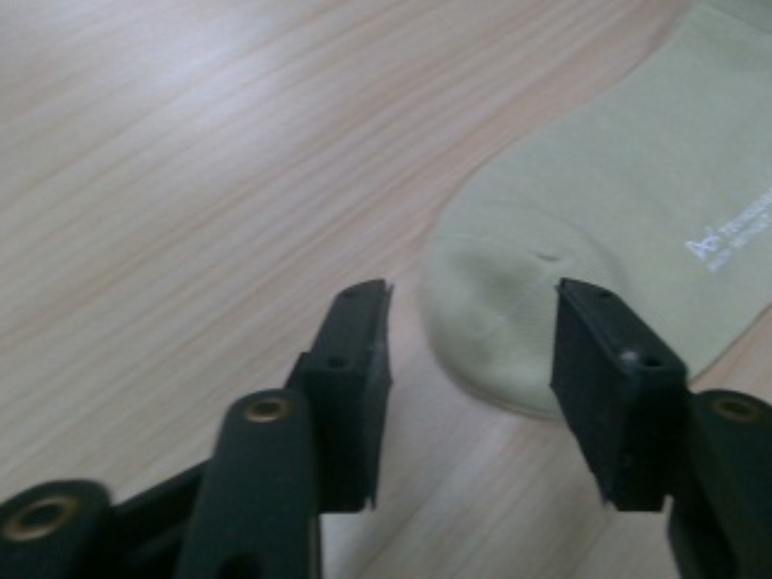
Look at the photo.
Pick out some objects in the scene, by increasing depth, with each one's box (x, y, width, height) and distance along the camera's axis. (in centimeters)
black plastic part: [174, 391, 147, 188], 6.6 cm
black plastic part: [285, 280, 106, 234], 9.0 cm
black plastic part: [550, 280, 138, 231], 9.1 cm

